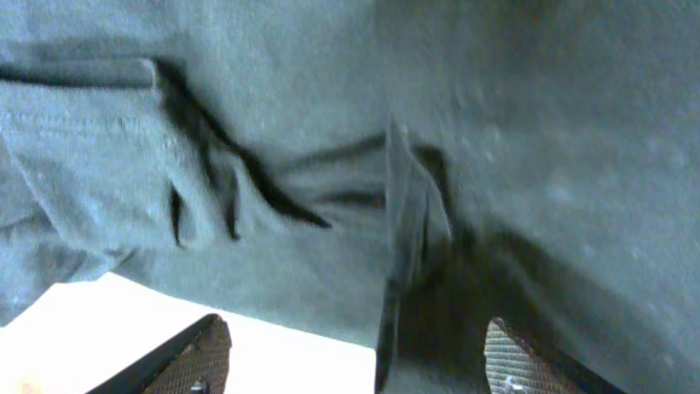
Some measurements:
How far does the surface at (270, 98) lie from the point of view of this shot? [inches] 5.6 inches
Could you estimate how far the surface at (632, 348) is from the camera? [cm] 14.7 centimeters
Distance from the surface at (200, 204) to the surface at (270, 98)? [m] 0.047 meters
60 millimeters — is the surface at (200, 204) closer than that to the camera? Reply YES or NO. NO
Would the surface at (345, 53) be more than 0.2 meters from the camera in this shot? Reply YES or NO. NO
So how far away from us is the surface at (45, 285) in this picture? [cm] 20.1 centimeters
